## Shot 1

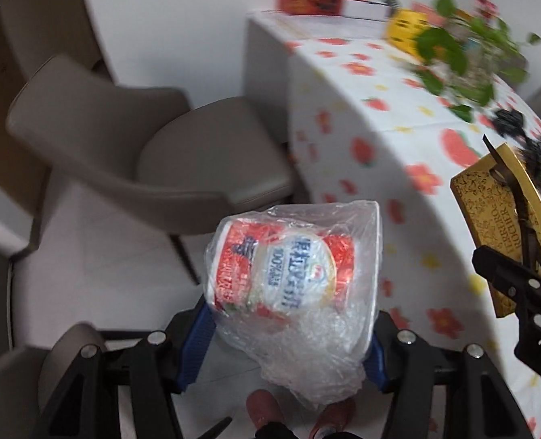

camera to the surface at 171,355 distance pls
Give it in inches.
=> 2.8
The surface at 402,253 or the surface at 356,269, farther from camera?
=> surface at 402,253
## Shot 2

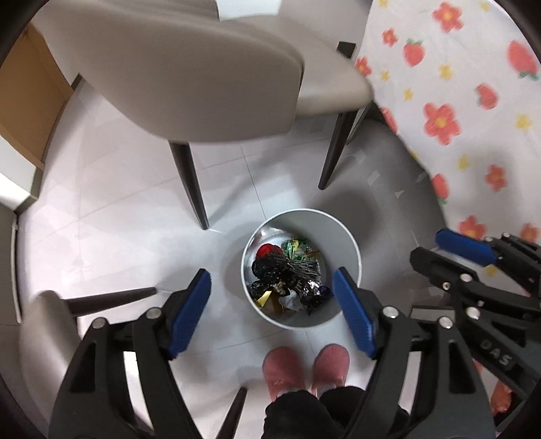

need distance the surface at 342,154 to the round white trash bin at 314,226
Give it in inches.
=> 18.1
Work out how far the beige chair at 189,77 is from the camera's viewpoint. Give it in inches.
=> 6.2
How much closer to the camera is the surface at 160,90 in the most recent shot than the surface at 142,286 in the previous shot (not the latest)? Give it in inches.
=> 30.2
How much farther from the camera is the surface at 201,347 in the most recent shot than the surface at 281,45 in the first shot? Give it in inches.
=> 3.6
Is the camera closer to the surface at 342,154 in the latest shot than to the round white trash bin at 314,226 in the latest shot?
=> No
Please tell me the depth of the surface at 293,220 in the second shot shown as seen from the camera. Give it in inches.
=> 17.9
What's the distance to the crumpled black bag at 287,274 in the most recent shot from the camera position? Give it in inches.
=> 20.7
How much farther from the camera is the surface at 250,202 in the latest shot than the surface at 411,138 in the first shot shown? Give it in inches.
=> 16.4
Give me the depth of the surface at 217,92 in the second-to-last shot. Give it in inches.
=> 31.6
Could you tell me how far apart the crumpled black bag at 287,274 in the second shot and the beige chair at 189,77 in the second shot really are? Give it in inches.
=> 18.9
